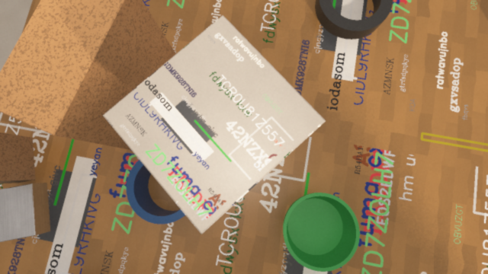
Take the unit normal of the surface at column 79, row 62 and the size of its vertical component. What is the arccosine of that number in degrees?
0
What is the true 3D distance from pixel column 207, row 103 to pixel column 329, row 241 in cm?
31
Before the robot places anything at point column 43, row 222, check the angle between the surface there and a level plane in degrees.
90
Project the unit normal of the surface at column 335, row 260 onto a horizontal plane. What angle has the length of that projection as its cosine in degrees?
9
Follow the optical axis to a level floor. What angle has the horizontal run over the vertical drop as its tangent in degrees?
8
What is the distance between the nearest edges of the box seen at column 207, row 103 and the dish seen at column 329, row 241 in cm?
6
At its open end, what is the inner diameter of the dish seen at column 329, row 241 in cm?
9
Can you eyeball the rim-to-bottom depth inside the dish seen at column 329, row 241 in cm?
3
